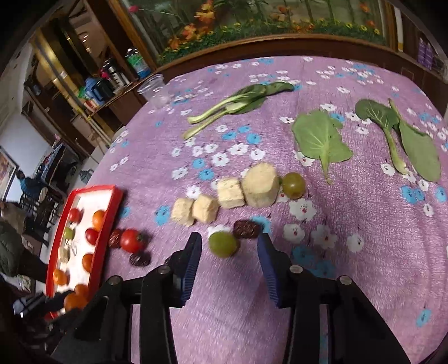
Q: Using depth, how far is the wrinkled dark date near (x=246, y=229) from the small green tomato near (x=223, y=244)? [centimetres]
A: The distance is about 2.5 cm.
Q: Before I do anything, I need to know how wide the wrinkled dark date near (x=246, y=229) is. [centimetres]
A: About 1.8 cm across.
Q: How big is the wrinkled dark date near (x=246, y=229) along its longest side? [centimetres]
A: Estimated 2.7 cm.
